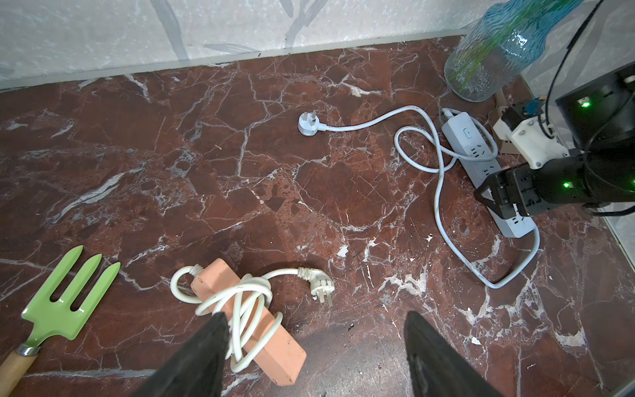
Which way the green hand fork located at <71, 292> moves to reach the orange power strip located at <275, 340>, left or right in the image: right.
Vertical direction in the photo, the orange power strip located at <275, 340> to the plug located at <306, 123>: up.
Compared with the plug located at <306, 123>, the jaws are further to the right in the image.
In image terms, the vertical direction the plug located at <306, 123> must move to reach the green hand fork located at <71, 292> is down.
Pushing the plug located at <306, 123> to the orange power strip located at <275, 340> moves it, in depth from the camera, closer
